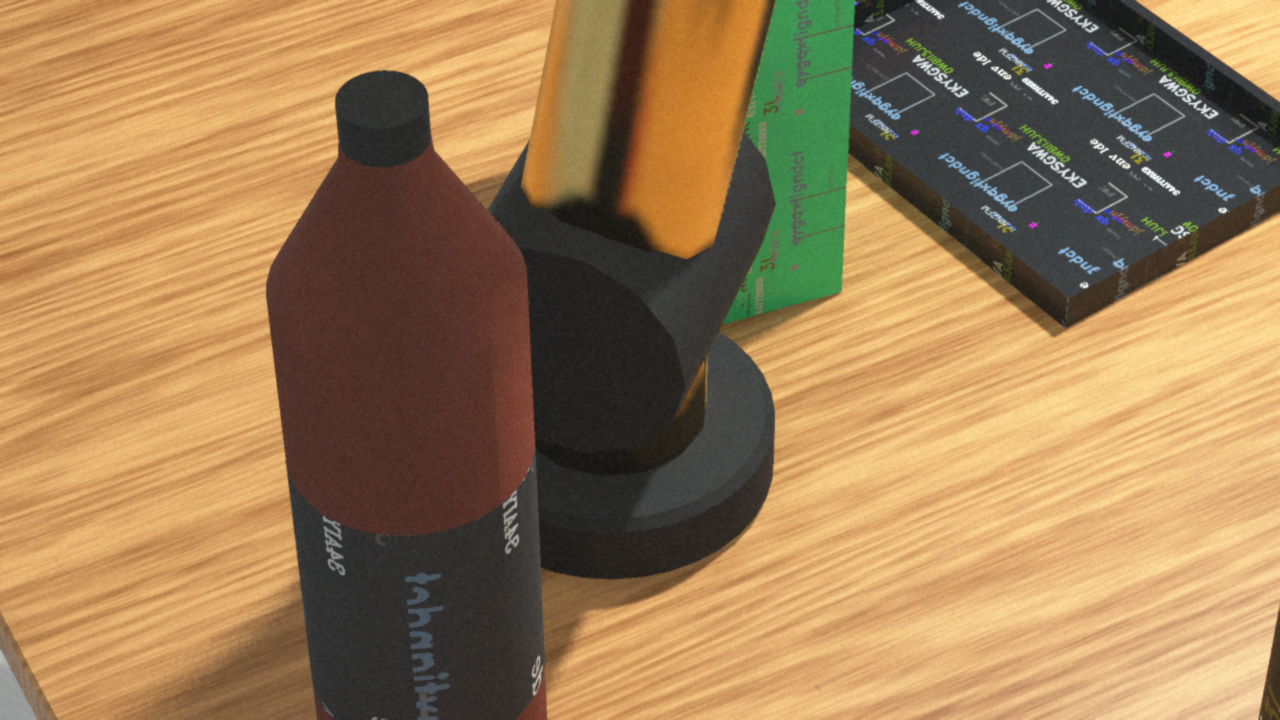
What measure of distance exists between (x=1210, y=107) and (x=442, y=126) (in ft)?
1.181

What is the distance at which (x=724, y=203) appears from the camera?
4.061ft

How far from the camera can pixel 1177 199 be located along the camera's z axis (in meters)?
1.467

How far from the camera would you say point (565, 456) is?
1.296m

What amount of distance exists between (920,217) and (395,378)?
46.2cm

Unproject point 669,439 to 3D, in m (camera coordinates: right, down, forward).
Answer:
(0.012, 0.032, 1.295)

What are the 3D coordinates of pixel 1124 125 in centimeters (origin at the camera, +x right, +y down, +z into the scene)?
(22.6, -10.9, 150.5)

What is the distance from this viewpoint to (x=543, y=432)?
4.153ft

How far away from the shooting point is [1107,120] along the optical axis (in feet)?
4.948

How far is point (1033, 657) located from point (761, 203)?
209 mm

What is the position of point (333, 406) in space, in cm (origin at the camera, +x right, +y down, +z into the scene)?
(-10.2, 1.5, 107.3)

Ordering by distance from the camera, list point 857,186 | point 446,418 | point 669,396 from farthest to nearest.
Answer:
point 857,186
point 669,396
point 446,418

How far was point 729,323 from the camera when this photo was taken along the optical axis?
4.638 ft

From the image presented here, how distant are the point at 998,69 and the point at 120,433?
458mm

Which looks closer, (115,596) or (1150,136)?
(115,596)

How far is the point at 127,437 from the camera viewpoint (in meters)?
1.366

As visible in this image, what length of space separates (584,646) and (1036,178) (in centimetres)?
34.7

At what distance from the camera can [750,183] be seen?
49.99 inches

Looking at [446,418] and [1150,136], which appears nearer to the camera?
[446,418]

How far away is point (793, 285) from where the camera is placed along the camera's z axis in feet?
4.634

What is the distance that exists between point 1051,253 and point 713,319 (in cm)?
25.4

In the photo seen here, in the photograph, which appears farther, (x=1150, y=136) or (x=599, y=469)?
(x=1150, y=136)

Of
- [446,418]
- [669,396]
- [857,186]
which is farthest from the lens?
[857,186]
